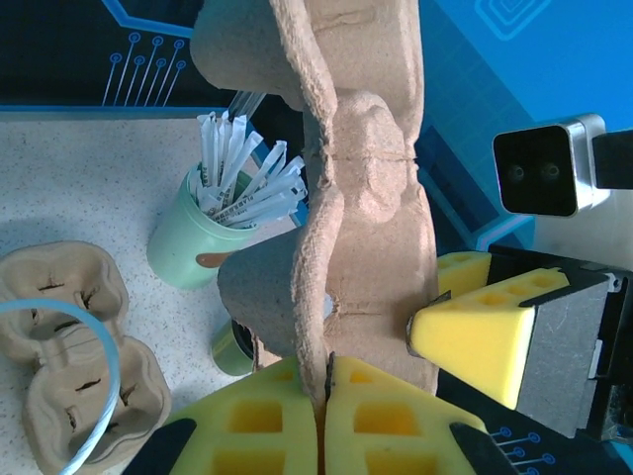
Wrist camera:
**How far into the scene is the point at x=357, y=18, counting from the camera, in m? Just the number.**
0.139

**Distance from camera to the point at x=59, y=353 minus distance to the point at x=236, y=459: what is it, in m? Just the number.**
0.273

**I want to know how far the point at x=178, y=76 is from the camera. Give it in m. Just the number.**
0.673

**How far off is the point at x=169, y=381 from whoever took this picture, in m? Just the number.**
0.461

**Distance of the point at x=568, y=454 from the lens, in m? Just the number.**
0.586

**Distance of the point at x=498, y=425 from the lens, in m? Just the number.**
0.644

